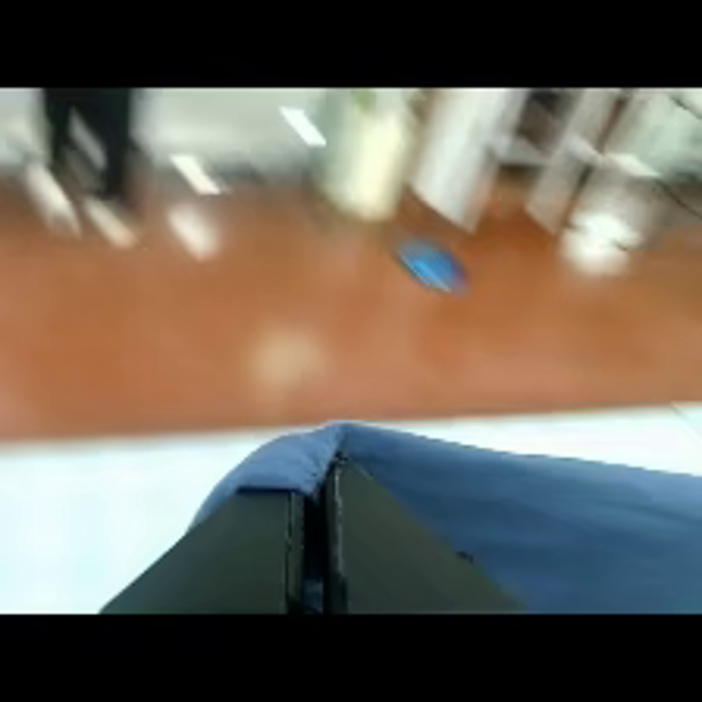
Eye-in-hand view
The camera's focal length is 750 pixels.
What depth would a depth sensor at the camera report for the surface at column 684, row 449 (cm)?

about 105.4 cm

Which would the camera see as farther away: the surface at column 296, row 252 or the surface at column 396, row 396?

the surface at column 296, row 252

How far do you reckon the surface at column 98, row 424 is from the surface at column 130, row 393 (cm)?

about 6.6 cm

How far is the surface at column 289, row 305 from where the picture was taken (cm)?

about 114.9 cm

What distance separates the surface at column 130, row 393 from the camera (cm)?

about 94.6 cm

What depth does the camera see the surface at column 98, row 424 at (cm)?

about 89.5 cm

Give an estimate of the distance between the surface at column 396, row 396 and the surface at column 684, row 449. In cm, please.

about 41.4 cm

